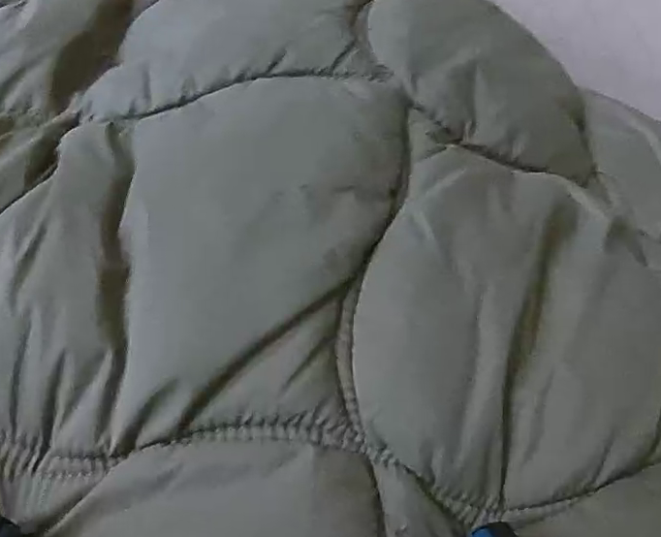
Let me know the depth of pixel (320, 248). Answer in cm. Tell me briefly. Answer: Pixel (320, 248) has a depth from the camera of 12.7 cm.
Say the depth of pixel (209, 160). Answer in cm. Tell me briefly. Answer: Along the camera's viewing axis, pixel (209, 160) is 13.9 cm out.
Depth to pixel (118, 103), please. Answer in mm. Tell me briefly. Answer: Looking through the camera, pixel (118, 103) is about 162 mm away.
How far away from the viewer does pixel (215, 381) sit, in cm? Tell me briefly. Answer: Relative to the camera, pixel (215, 381) sits at a depth of 11.2 cm.
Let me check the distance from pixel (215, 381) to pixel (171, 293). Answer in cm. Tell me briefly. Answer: The Euclidean distance from pixel (215, 381) to pixel (171, 293) measures 2.2 cm.
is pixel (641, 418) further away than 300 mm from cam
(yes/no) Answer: No.
